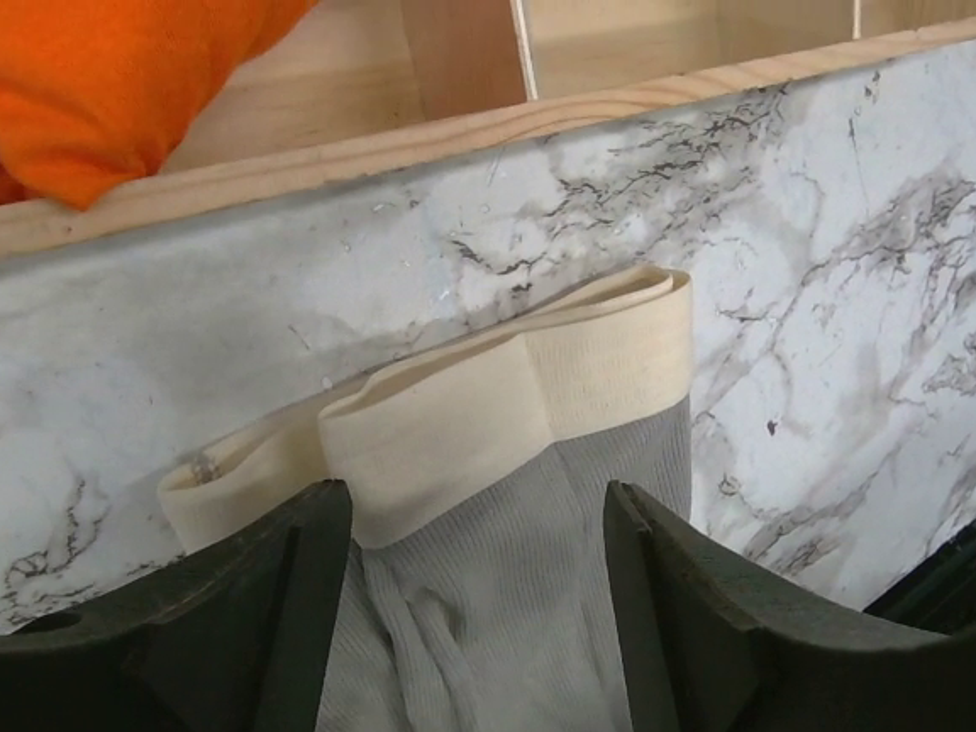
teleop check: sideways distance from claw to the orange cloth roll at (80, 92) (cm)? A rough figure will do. My estimate is 5 cm to the left.
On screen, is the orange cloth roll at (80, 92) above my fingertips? Yes.
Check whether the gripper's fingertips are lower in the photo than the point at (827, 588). No.
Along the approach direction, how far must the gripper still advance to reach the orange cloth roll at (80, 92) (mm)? 7 mm forward.
